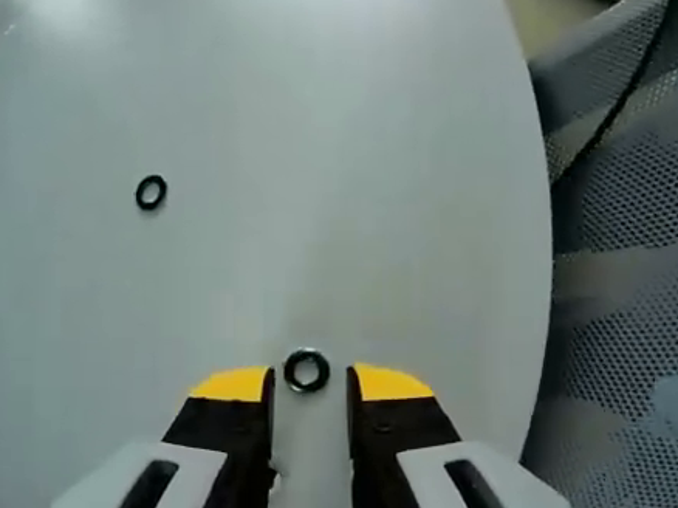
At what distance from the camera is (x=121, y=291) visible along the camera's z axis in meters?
0.138

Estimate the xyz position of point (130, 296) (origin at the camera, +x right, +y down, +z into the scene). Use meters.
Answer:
(-0.102, 0.024, 0.138)

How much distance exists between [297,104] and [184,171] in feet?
0.223

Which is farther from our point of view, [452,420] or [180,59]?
[180,59]

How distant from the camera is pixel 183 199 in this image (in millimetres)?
147

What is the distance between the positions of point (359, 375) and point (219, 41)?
0.200m

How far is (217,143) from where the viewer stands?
15.2 centimetres

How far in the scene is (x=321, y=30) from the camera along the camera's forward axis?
16.5 centimetres

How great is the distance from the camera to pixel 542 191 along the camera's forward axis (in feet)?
0.495

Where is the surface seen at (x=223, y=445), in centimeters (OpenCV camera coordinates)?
(-2.6, 4.7, 6.6)

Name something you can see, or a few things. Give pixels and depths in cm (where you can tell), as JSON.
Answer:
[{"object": "small metal washer", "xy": [307, 369], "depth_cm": 13.6}, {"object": "grey mesh chair", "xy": [655, 279]}, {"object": "black ring", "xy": [150, 191]}, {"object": "white table", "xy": [253, 78], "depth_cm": 15.9}]

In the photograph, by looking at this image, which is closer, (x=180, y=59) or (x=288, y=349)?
(x=288, y=349)

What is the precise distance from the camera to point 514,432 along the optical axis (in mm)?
131

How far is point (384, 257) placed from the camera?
0.472 feet

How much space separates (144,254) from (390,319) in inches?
4.76

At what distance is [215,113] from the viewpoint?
0.154 meters

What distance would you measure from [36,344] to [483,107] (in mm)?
301
